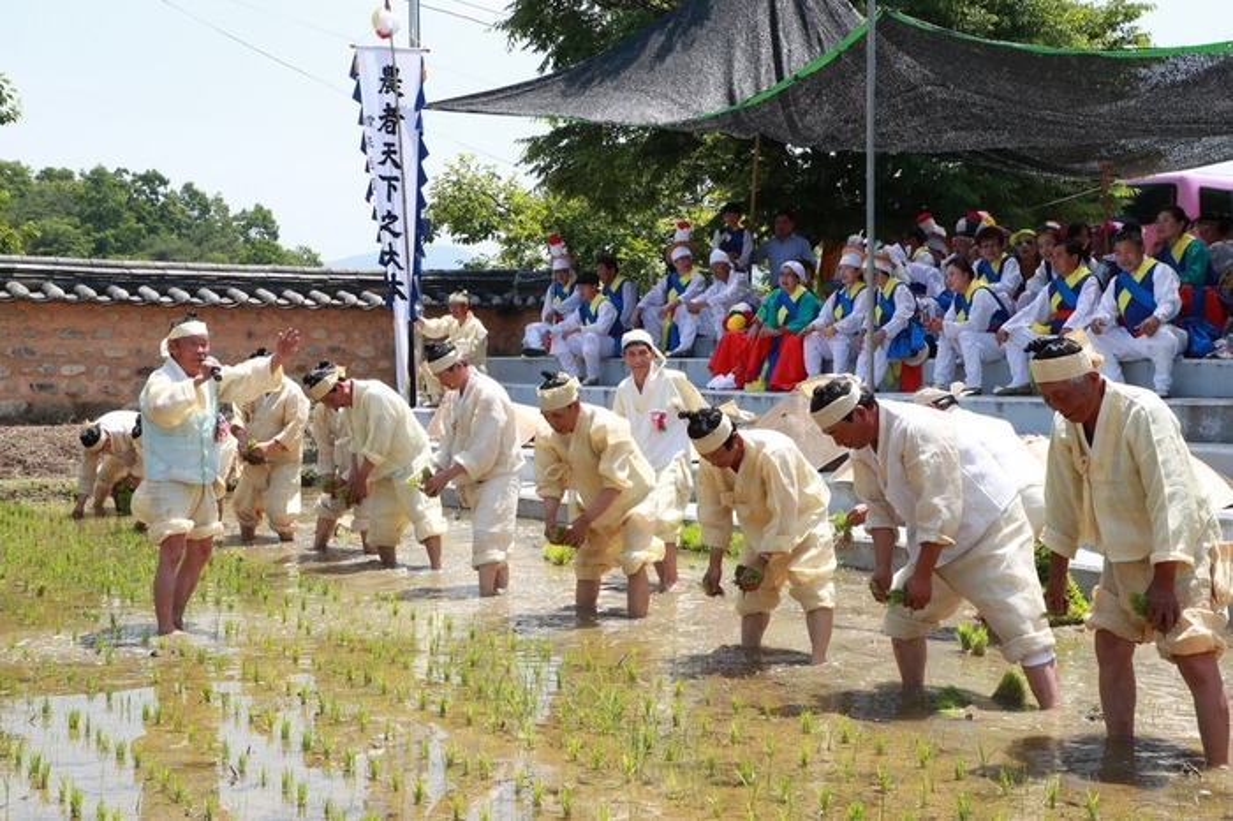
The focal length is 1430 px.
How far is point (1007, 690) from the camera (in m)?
6.199
